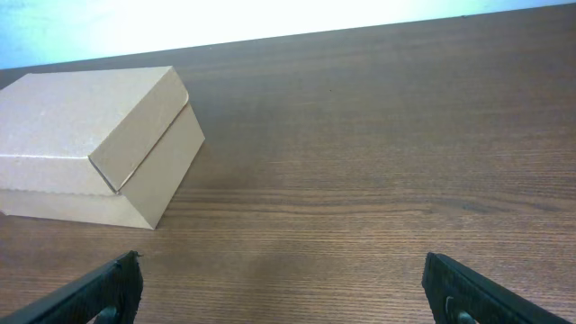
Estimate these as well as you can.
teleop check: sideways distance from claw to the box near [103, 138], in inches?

Left: 5.5 in.

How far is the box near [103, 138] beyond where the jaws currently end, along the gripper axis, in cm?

13.5 cm.

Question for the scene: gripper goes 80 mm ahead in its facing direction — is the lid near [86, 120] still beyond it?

Yes.

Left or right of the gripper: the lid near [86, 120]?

Left.

